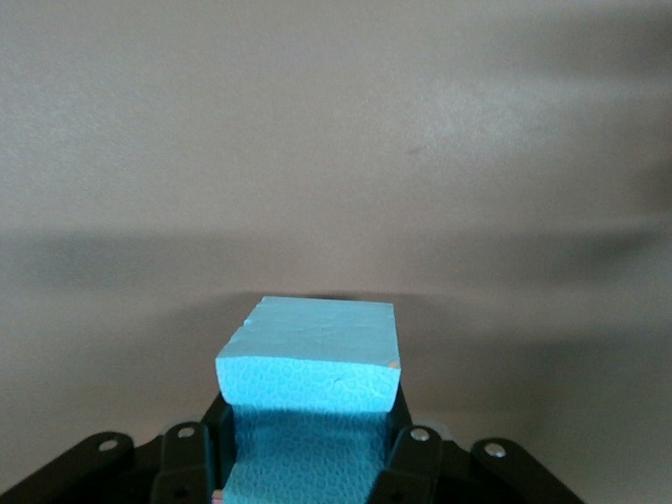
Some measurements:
(1) Not the pixel distance, the real one: how far is the spot at pixel (629,77) from the spot at pixel (173,206)? Tell me briefly.
Solution: About 0.252 m apart.
(2) Depth comparison between the spot at pixel (366,427) and the spot at pixel (563,45): which is farther? Tell me briefly.
Solution: The more distant is the spot at pixel (563,45).
(3) What's the distance from my viewpoint to the spot at pixel (390,259)? Tell me briefly.
Solution: 0.225 m from the camera.
(4) Let me know the depth of the spot at pixel (629,77). Tell me briefly.
Solution: It's about 0.215 m away.
